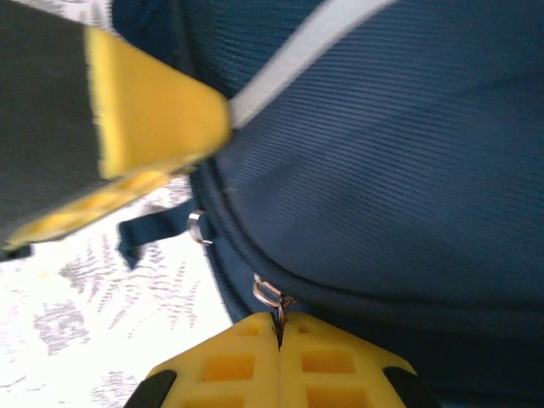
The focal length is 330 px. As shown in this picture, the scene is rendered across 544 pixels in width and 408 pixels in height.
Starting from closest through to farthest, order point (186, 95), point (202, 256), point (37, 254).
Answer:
point (186, 95), point (202, 256), point (37, 254)

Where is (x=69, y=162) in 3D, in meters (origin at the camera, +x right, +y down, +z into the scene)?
(-0.042, -0.008, 0.068)

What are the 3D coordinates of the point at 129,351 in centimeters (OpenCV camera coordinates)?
(-12.2, 12.4, 27.7)

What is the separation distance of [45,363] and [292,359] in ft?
1.132

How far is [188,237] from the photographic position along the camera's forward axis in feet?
0.884

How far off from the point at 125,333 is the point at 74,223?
22.6 cm

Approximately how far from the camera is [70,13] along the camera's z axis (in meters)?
0.345

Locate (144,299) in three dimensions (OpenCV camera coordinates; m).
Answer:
(-0.109, 0.080, 0.277)

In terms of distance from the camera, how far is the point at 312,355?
2.76 inches

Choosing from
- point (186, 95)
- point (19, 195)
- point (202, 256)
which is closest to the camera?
point (19, 195)

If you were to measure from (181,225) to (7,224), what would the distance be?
20.9 centimetres

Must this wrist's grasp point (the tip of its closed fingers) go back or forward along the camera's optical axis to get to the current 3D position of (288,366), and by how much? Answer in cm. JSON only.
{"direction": "back", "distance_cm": 3.0}

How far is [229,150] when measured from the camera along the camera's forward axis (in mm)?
102

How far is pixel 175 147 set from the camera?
82 millimetres

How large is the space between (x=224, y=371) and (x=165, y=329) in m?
0.221

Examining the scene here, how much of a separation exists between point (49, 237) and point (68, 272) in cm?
25.7

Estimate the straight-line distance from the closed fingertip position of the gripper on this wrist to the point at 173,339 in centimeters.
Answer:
20.3

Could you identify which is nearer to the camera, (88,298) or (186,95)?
(186,95)

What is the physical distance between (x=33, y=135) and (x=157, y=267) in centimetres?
22.6

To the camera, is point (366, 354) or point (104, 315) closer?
point (366, 354)

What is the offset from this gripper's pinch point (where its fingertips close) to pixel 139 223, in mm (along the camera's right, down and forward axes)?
(-114, -19, 185)

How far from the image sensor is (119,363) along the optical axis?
11.00 inches

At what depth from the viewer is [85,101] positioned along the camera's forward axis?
0.070 meters

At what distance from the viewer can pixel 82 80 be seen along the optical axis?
0.230ft

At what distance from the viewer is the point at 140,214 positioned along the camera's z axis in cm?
28.6

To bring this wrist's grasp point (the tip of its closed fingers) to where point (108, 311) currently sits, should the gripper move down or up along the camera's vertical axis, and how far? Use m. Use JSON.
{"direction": "down", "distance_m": 0.059}
